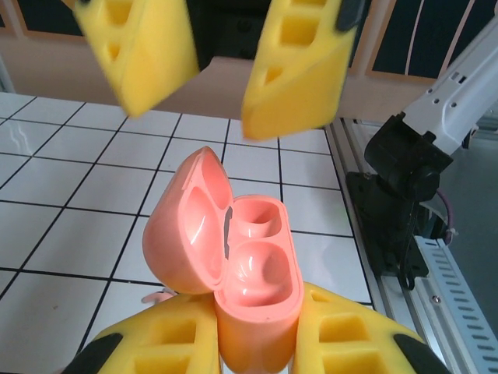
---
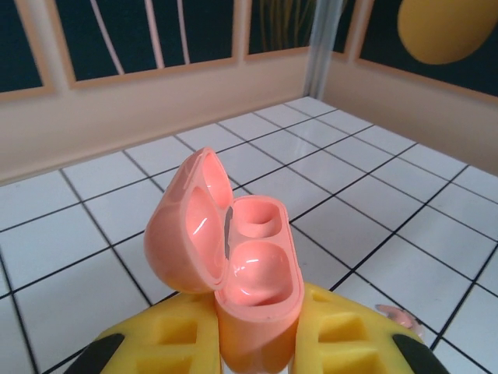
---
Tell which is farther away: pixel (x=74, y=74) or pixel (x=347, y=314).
pixel (x=74, y=74)
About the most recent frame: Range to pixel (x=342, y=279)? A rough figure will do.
about 34 centimetres
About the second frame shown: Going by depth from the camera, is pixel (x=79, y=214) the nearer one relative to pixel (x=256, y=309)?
no
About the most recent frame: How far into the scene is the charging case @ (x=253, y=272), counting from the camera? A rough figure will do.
about 8 centimetres
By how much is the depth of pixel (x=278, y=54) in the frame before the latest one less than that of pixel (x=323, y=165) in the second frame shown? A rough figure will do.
45 centimetres
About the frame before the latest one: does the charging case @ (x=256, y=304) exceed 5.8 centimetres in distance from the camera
yes
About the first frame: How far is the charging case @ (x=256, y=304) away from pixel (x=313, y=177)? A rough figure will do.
about 46 centimetres
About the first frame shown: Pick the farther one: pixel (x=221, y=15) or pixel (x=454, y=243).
pixel (x=454, y=243)
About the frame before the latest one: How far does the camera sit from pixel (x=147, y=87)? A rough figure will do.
about 11 centimetres
